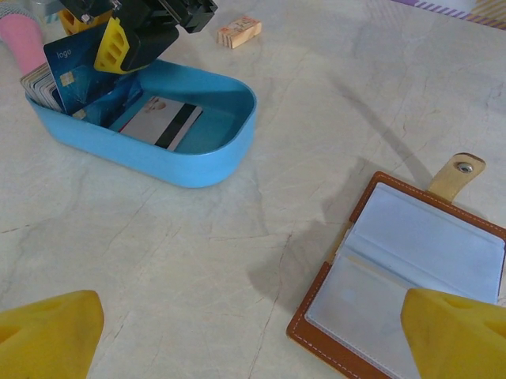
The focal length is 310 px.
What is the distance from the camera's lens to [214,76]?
273mm

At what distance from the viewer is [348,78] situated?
0.36 meters

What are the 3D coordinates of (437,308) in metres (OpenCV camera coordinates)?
(0.048, 0.030, 0.078)

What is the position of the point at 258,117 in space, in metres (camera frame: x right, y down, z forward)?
(0.009, -0.072, 0.306)

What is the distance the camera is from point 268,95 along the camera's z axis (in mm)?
329

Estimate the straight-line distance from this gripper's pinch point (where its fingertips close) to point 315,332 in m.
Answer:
0.10

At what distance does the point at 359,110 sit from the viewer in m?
0.32

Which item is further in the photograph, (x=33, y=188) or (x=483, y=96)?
(x=483, y=96)

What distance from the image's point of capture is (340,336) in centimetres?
17.7

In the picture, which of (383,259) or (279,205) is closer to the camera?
(383,259)

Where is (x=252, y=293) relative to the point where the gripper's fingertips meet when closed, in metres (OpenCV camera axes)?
(0.002, 0.031, 0.106)

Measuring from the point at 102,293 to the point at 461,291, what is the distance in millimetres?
228

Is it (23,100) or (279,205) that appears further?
(23,100)

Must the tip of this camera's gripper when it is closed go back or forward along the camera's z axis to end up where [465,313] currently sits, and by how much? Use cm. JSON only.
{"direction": "back", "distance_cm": 2.0}

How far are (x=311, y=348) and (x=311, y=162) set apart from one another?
151 mm

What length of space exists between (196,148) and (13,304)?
0.548ft

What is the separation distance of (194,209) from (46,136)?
6.40 inches

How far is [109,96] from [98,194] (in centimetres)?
9.2

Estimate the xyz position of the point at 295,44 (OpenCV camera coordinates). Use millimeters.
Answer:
(61, -189, 400)

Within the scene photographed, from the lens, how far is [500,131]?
0.31m

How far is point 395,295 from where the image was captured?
7.55 inches

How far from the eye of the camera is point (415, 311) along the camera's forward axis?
0.285ft

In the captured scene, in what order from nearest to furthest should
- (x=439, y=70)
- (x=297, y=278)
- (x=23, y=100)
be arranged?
(x=297, y=278) < (x=23, y=100) < (x=439, y=70)

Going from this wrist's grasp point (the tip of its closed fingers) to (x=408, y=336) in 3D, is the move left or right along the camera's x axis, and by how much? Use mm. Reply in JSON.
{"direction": "right", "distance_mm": 47}

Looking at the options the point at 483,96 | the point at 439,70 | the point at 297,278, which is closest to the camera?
the point at 297,278

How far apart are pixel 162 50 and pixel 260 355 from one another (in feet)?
0.74

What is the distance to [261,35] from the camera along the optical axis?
16.16 inches
